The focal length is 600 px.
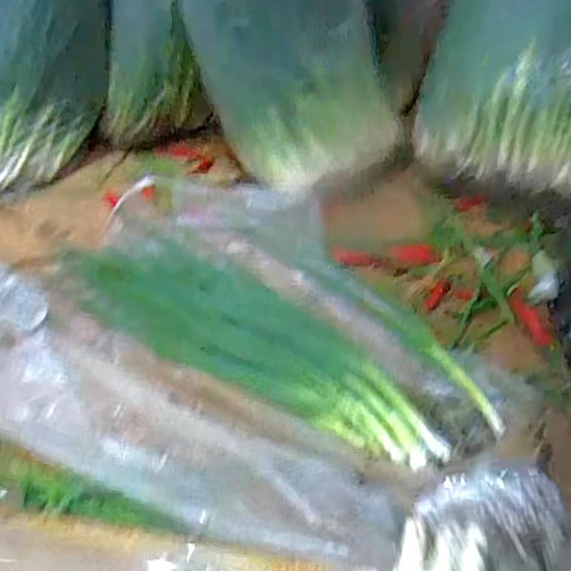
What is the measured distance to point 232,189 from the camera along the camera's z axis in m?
1.106

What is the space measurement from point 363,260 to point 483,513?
65.8 centimetres

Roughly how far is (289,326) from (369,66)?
66.5 centimetres

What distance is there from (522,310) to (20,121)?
944 millimetres

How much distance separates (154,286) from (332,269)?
29.1cm

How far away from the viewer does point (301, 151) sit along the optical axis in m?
1.070

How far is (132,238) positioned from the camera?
1.067 metres

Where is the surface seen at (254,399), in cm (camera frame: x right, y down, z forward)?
(-3.8, 13.8, 72.8)

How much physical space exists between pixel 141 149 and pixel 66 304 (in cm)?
49.0

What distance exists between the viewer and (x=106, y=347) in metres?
0.834

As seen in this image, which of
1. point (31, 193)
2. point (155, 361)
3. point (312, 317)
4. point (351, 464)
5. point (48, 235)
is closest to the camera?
point (351, 464)

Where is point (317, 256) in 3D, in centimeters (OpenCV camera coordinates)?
(5.5, -4.9, 101.3)

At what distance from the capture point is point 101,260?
102.7 centimetres

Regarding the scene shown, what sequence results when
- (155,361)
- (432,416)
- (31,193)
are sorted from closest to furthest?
1. (432,416)
2. (155,361)
3. (31,193)

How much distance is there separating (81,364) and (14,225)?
0.465 metres

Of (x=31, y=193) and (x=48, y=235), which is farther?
(x=31, y=193)

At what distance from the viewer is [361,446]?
0.654 metres

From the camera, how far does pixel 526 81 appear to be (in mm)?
1040

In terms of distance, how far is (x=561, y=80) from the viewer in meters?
1.042

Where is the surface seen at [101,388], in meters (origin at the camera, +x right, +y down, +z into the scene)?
(-0.236, 0.133, 0.771)

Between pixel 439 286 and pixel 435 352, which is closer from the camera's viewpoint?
pixel 435 352

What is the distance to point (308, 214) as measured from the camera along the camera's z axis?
1083 mm
